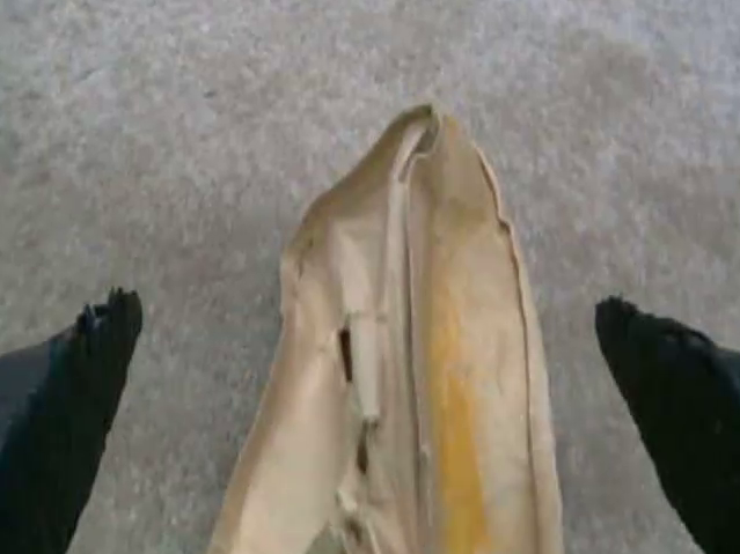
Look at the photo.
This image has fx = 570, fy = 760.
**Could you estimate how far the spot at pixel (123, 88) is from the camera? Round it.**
0.26 m

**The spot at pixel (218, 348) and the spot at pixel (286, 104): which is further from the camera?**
the spot at pixel (286, 104)

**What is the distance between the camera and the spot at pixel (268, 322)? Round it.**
0.23 m

